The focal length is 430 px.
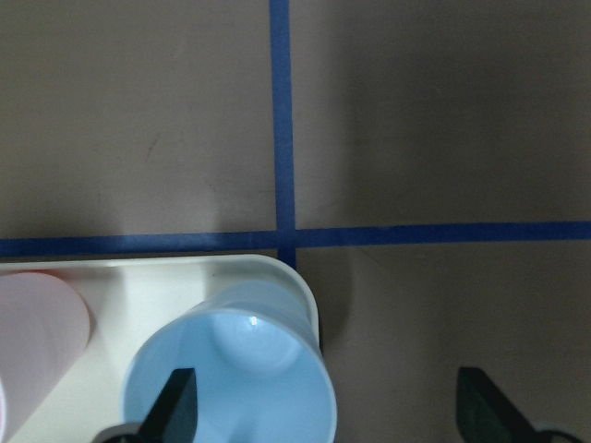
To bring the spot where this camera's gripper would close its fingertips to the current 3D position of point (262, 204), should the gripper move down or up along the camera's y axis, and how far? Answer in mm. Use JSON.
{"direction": "up", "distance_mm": 67}

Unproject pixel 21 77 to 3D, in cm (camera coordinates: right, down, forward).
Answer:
(-14.4, -7.5, 22.0)

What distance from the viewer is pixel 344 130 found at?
0.726 ft

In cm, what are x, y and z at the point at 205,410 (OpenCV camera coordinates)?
(-4.3, 8.8, 19.7)

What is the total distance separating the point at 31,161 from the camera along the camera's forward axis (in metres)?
0.225

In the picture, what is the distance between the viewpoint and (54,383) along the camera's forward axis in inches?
7.71

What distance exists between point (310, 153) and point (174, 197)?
76 mm

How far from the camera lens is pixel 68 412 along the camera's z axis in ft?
0.797

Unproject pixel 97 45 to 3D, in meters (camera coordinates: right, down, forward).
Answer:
(-0.103, -0.090, 0.217)

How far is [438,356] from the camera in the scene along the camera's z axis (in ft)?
0.776

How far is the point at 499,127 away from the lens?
0.220 m

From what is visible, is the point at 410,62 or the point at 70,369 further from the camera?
the point at 70,369

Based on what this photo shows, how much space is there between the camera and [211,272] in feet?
0.759

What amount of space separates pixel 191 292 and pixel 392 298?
4.32 inches

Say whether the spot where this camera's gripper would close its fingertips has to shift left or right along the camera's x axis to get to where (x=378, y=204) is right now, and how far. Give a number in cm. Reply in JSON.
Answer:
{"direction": "right", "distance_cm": 3.0}

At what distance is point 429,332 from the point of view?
0.770 feet

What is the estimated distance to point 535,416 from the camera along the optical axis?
0.240m

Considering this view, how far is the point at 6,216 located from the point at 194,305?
4.42 inches

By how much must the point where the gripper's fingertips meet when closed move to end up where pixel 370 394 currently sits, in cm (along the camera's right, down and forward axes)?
(2.8, 3.9, 8.0)

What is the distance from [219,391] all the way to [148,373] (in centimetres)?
4.5

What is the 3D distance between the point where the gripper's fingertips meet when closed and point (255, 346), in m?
0.075

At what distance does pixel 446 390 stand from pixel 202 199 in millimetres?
171

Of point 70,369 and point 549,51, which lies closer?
point 549,51

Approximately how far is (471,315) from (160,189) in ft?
0.594
